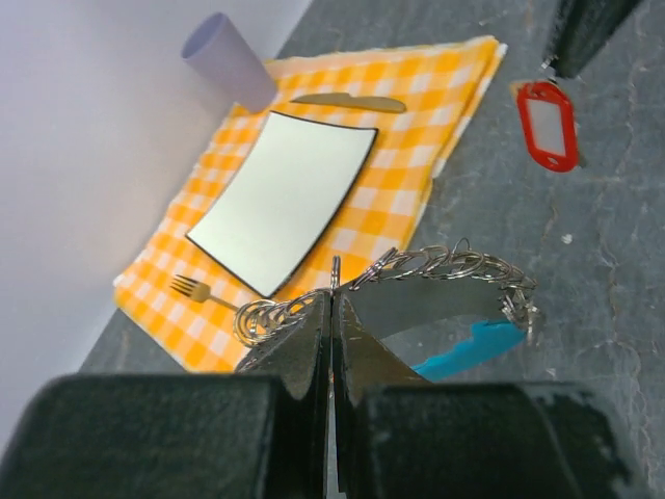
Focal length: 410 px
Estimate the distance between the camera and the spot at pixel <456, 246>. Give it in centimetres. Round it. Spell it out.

thirty-five centimetres

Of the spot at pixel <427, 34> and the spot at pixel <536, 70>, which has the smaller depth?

the spot at pixel <536, 70>

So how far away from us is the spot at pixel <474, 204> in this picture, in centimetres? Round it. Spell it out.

thirty-five centimetres

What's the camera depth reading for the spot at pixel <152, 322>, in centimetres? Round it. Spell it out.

fifty-four centimetres

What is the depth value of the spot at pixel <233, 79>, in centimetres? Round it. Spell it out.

fifty-eight centimetres

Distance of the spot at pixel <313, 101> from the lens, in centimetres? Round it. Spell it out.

fifty-six centimetres

